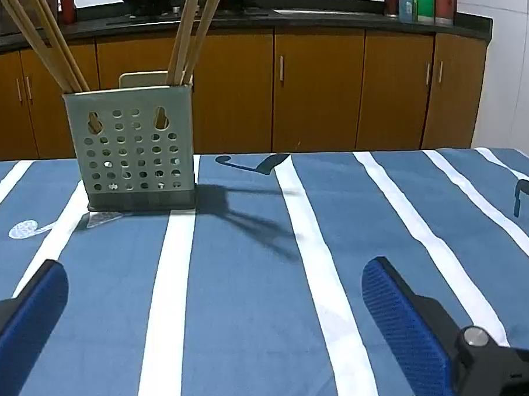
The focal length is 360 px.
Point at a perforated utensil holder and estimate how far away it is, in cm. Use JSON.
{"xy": [135, 164], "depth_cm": 38.2}
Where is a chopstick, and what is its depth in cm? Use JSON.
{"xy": [181, 45], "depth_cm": 31.3}
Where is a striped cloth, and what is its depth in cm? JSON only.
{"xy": [216, 385], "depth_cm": 20.8}
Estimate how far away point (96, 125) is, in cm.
36.0
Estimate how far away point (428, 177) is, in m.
0.46
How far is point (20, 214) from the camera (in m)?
0.40
